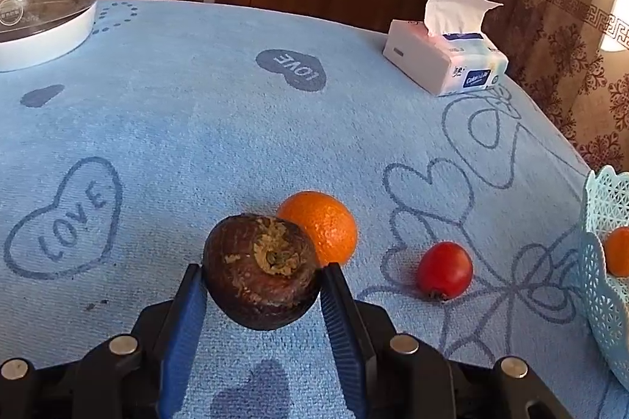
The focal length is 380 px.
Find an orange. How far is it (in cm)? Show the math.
Position in the image: (319, 213)
Endpoints: (295, 193), (351, 255)
Span in the image = sqrt((351 - 295)**2 + (255 - 193)**2) = 84 px
Physical span ~ 3.8 cm
Depth = focal length * physical span / span in the image = 380 * 3.8 / 84 = 17.2 cm
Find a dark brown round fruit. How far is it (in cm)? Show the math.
Position in the image: (258, 260)
Endpoints: (260, 215), (260, 329)
Span in the image = 329 - 215 = 114 px
Physical span ~ 3.7 cm
Depth = focal length * physical span / span in the image = 380 * 3.7 / 114 = 12.3 cm
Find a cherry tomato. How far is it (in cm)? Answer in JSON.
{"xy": [445, 271], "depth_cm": 16.3}
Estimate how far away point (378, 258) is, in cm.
18.9
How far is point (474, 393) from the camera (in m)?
0.065
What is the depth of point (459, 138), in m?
0.286
